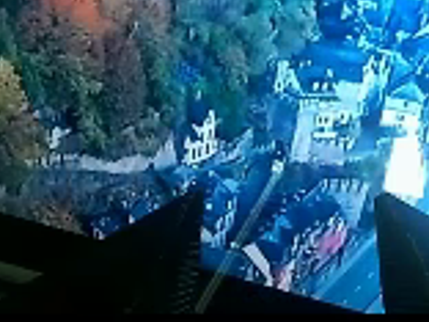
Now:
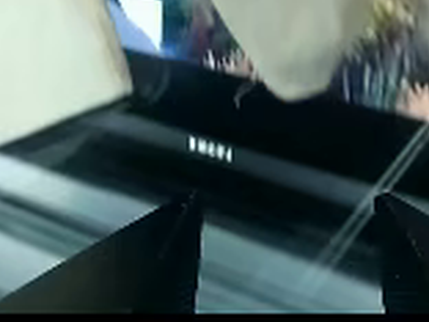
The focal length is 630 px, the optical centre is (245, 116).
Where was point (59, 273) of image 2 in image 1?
on the gripper
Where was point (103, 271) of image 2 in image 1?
on the gripper
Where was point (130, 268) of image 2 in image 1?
on the gripper
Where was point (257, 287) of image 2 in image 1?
out of view
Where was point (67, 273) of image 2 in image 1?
on the gripper
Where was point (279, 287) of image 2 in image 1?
out of view
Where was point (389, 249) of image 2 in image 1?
on the gripper
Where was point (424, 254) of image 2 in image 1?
on the gripper
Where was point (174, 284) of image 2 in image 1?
on the gripper
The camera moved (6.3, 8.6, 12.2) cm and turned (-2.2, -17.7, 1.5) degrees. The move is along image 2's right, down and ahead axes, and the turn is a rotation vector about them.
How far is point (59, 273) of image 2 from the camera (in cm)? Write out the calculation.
In image 1: it moves with the camera, so can't triangulate
Depth by eye ≈ 11.2 cm
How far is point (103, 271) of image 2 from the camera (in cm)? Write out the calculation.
In image 1: it moves with the camera, so can't triangulate
Depth by eye ≈ 11.3 cm
